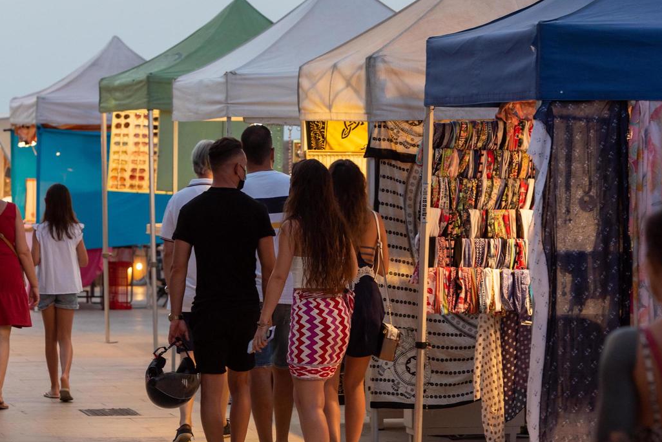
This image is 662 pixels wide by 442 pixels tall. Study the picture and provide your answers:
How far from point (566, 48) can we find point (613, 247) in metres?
1.44

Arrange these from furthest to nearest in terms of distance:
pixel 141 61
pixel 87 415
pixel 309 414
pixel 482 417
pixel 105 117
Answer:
1. pixel 141 61
2. pixel 105 117
3. pixel 87 415
4. pixel 482 417
5. pixel 309 414

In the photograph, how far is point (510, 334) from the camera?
15218 mm

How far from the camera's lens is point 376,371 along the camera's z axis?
1645 cm

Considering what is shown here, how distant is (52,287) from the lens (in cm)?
1950

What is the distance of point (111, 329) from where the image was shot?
31.4m

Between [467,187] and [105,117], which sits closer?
[467,187]

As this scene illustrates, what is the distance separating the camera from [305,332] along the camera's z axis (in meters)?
12.5

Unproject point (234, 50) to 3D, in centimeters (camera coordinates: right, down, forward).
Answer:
(-82, -145, 2311)

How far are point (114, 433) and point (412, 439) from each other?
1.97 m

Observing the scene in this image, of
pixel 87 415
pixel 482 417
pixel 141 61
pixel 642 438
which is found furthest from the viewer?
pixel 141 61

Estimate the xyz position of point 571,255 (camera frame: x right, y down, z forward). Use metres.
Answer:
(1.10, 0.16, 12.52)

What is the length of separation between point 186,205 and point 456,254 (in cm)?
244

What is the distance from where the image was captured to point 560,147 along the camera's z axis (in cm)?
1241

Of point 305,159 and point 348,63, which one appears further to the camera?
point 348,63

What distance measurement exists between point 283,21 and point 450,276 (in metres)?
8.40

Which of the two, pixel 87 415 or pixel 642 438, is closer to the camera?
pixel 642 438

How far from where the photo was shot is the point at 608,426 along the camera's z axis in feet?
18.3

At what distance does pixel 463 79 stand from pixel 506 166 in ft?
7.94

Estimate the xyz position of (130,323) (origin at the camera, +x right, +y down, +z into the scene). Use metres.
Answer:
(-2.41, 1.23, 32.71)

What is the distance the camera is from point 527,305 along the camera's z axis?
49.5ft

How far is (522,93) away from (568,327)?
1.23 meters

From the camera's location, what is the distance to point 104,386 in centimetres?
2178
